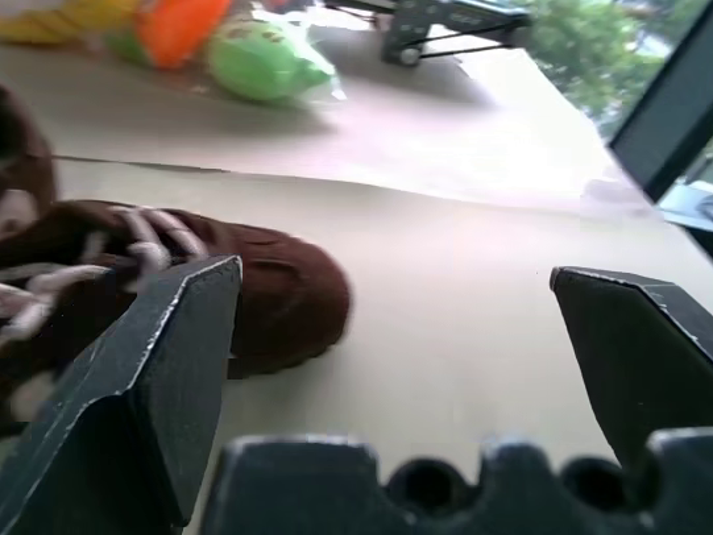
The range from the camera to the spot at <215, 340> is 87 millimeters.
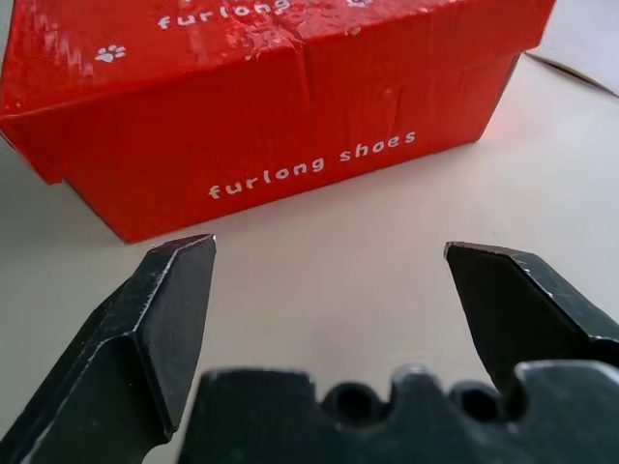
The range from the camera to the spot at <335, 159> is 192 millimeters.
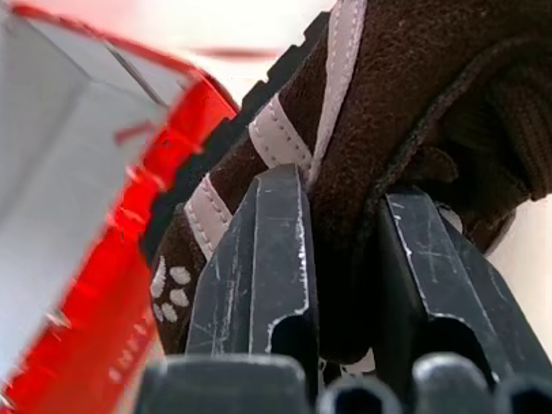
The range from the camera to the spot at <540, 117> is 85 millimeters.
